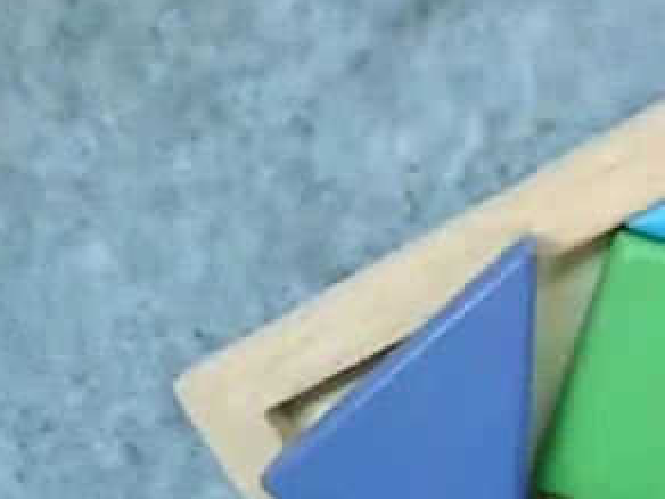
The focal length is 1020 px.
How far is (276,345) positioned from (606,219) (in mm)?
45

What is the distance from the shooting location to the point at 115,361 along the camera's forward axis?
0.152 meters

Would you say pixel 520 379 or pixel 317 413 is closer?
pixel 520 379

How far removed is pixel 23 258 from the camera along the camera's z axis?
0.152 m

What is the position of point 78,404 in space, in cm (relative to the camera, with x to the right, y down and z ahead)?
(-3.9, 2.4, 15.5)

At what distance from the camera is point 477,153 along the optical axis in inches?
5.28

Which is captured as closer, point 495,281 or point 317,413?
point 495,281

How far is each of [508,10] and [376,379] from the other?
0.157 feet

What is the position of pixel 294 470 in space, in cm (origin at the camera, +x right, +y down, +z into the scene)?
(-0.5, 2.8, 12.8)

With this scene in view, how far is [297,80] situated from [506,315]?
0.142 ft

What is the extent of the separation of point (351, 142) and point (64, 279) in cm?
4.8

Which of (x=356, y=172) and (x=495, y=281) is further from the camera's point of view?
(x=356, y=172)

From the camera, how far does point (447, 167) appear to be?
13.5 cm

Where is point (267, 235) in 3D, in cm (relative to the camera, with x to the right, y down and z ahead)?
(-0.9, -0.2, 14.3)

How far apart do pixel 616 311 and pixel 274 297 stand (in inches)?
1.84

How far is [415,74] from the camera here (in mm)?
134

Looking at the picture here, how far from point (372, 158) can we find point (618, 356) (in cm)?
4.1

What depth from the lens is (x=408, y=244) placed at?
0.443 feet

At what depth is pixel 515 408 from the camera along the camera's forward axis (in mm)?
119

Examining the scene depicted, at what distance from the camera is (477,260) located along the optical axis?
12.8cm

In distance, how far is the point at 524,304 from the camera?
0.382ft
